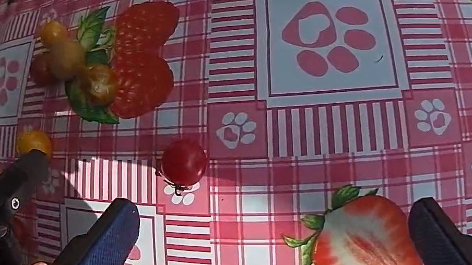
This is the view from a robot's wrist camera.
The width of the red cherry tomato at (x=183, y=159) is 2.1 centimetres.
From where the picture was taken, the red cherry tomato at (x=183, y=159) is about 14.1 centimetres away.
